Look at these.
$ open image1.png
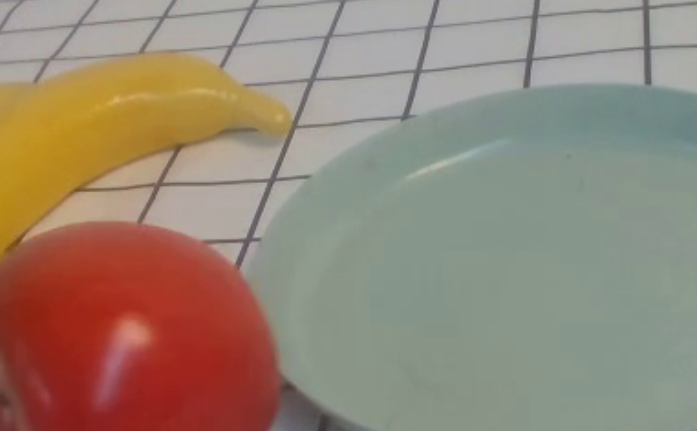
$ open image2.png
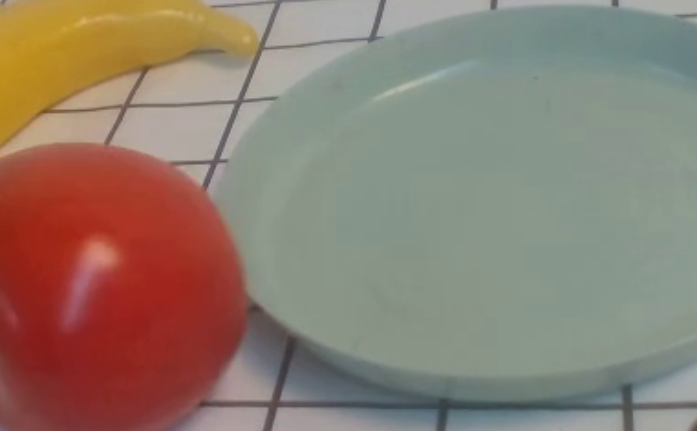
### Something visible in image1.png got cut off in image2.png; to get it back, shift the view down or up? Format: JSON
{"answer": "up"}

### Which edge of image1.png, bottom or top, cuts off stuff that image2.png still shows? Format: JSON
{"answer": "bottom"}

